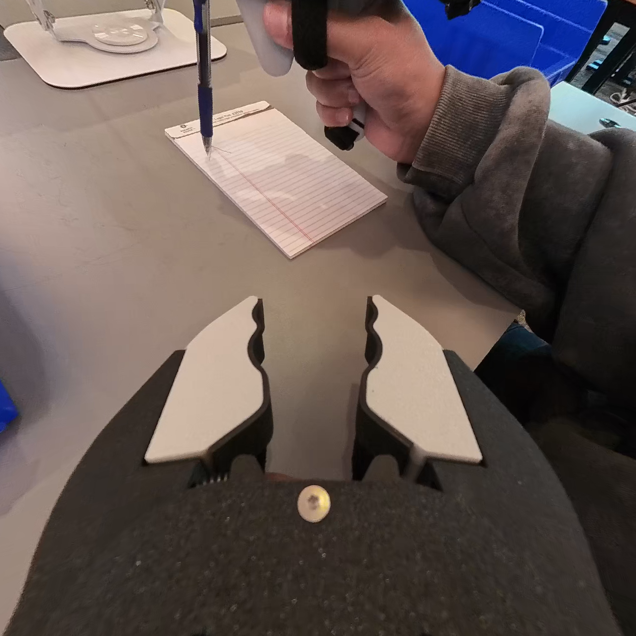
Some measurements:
Determine whether the spot at (99,106) is located at a distance greater than 100 millimeters from the camera. Yes or no?
=> Yes.
Guess how far the spot at (294,148) is from the lens. Use millimeters.
=> 292 millimeters.
From the camera's point of view, which is nearer: the spot at (599,86) or the spot at (547,171)?
=> The spot at (547,171).
Which object has the greater depth, the spot at (389,352) or the spot at (305,404)?
=> The spot at (305,404).
Please report the distance between the lens and the spot at (433,100). Use millimeters.
=> 197 millimeters.
How far is the spot at (599,86) away from the spot at (547,171)? Use millimeters.
=> 2658 millimeters.
How far would I have to move to get from the spot at (294,148) to the spot at (389,352) in a straight line? Use millimeters.
=> 287 millimeters.
